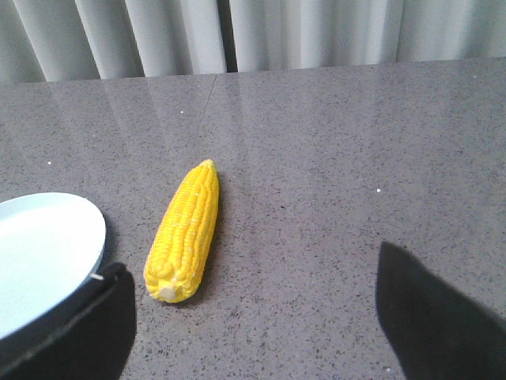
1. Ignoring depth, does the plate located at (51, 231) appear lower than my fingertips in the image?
no
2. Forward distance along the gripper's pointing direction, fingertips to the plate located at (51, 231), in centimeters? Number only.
26.9
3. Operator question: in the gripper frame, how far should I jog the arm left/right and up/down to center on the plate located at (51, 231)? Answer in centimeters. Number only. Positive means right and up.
[-21.4, -12.4]
